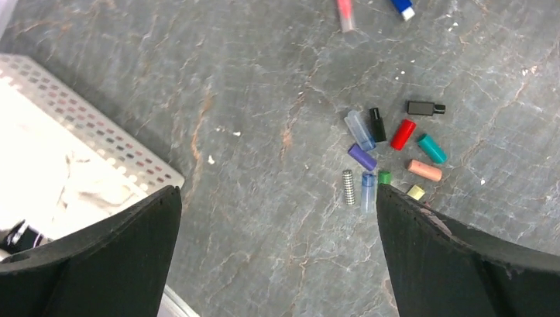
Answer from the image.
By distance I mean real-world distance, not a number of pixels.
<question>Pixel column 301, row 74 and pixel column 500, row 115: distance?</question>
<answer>Around 19.3 centimeters.</answer>
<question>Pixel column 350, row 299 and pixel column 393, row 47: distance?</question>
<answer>Around 28.1 centimeters.</answer>
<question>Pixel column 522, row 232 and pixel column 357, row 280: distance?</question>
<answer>Around 17.3 centimeters.</answer>
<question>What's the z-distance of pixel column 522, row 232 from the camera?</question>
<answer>Around 32.7 centimeters.</answer>
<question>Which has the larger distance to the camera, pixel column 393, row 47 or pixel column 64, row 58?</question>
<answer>Pixel column 64, row 58.</answer>
